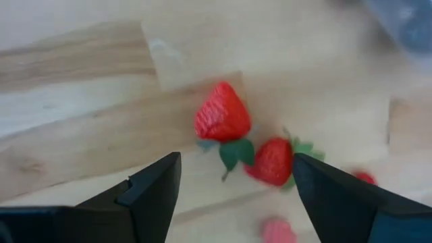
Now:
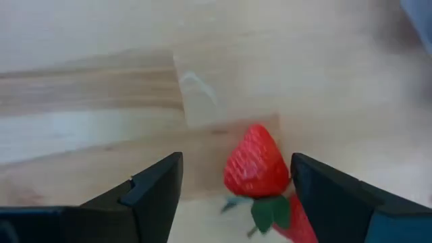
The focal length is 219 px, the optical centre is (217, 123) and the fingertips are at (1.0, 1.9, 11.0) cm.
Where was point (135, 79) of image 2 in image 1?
[109, 50]
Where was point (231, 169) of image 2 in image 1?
[200, 118]
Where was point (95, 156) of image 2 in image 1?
[84, 123]
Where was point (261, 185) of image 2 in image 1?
[226, 129]
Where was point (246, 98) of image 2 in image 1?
[210, 58]
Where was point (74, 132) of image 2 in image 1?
[63, 103]
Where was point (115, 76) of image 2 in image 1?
[91, 49]
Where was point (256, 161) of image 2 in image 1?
[222, 112]
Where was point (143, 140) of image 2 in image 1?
[123, 105]
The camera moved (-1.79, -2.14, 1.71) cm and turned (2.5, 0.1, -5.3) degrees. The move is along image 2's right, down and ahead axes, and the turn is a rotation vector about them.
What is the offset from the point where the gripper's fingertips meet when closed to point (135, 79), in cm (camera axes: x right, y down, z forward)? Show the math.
Match in image 1: (109, 50)
Lens distortion: small
Without the rotation = (109, 50) rotated by (-2.5, -0.1, 5.3) degrees = (117, 51)
Shift in y = 51 - 79 = -28 px
Pixels from centre = 51 - 123 = -72 px
Depth = (focal length · move down - pixels from centre · move ahead) / shift = (219 · (-2.14) - (-72) · 1.71) / (-28) = (-468.66 - (-123.12)) / (-28) = -345.54 / (-28) = 12.3 cm
Right of the camera = (x - centre x) · depth / focal length = (135 - 217) · 12.3 / 219 = -4.6 cm
Down from the camera = (y - centre y) · depth / focal length = (79 - 123) · 12.3 / 219 = -2.5 cm
Offset = (right, down, depth) - fingertips = (-4.6, -2.5, 12.3) - (1.0, 1.9, 11.0) = (-5.6, -4.4, 1.3) cm
Would the fingertips close on that exact spot? no
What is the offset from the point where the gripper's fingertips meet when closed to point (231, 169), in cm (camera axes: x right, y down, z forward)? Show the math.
Match in image 1: (200, 118)
Lens distortion: small
Without the rotation = (200, 118) rotated by (-2.5, -0.1, 5.3) degrees = (200, 126)
Shift in y = 126 - 169 = -43 px
Pixels from centre = 126 - 123 = 3 px
Depth = (focal length · move down - pixels from centre · move ahead) / shift = (219 · (-2.14) - 3 · 1.71) / (-43) = (-468.66 - 5.13) / (-43) = -473.79 / (-43) = 11.0 cm
Right of the camera = (x - centre x) · depth / focal length = (231 - 217) · 11.0 / 219 = 0.7 cm
Down from the camera = (y - centre y) · depth / focal length = (169 - 123) · 11.0 / 219 = 2.3 cm
Offset = (right, down, depth) - fingertips = (0.7, 2.3, 11.0) - (1.0, 1.9, 11.0) = (-0.3, 0.4, 0.0) cm
Would the fingertips close on that exact spot? yes
